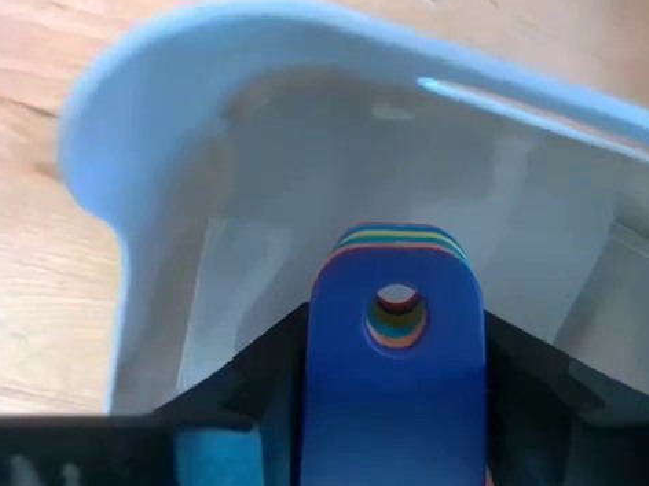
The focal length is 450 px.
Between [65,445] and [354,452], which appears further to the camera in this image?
[354,452]

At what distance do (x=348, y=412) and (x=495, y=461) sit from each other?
3.1cm

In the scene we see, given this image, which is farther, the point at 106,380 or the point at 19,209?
the point at 106,380

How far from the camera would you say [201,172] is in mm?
125

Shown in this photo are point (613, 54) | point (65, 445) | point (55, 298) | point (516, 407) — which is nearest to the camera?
point (65, 445)

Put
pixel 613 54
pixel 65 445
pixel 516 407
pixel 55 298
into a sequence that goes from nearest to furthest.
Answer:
1. pixel 65 445
2. pixel 516 407
3. pixel 613 54
4. pixel 55 298

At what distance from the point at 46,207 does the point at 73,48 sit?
0.132 feet

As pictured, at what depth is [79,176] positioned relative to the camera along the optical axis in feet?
0.375

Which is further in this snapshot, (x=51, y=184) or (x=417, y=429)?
(x=51, y=184)

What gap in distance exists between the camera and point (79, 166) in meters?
0.114

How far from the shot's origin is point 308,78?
0.116 meters

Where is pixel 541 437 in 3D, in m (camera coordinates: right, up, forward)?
(0.033, -0.030, 0.065)

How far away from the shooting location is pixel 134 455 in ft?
0.116

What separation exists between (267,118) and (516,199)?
0.071m

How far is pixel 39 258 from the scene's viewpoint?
0.400 feet

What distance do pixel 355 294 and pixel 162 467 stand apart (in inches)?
1.83

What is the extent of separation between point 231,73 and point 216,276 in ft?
0.187

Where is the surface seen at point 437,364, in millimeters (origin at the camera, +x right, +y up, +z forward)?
(20, -21, 76)

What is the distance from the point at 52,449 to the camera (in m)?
0.036

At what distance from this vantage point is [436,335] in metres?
0.076

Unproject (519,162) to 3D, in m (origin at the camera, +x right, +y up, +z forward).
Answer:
(0.052, 0.021, 0.115)

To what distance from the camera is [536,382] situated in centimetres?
6.6
